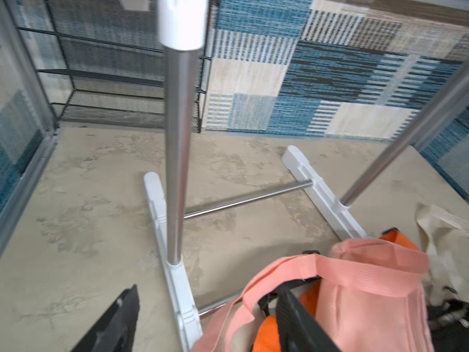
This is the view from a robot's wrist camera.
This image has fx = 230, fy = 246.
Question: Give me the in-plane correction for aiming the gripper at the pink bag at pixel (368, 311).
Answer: right by 22.3 centimeters and down by 21.4 centimeters

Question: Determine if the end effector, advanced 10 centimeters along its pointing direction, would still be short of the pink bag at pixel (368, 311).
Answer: yes

